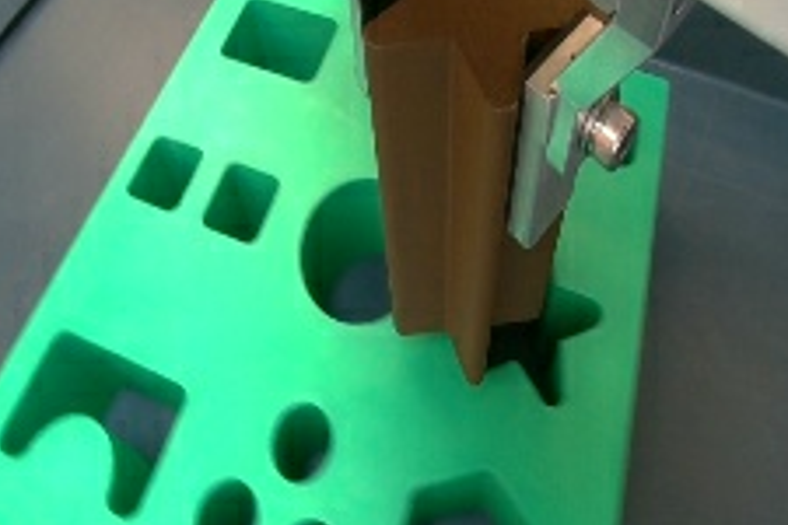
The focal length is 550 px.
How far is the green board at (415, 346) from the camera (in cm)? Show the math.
Physical size ≈ 23.1 cm
Edges: (42, 301), (636, 374)
Size in pixels = √((636 − 42)² + (374 − 301)²) = 598 px
Depth = focal length × physical size ÷ size in pixels = 550 × 23.1 ÷ 598 = 21.2 cm
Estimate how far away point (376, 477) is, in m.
0.187
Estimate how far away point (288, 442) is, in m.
0.206
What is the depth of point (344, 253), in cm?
25.9
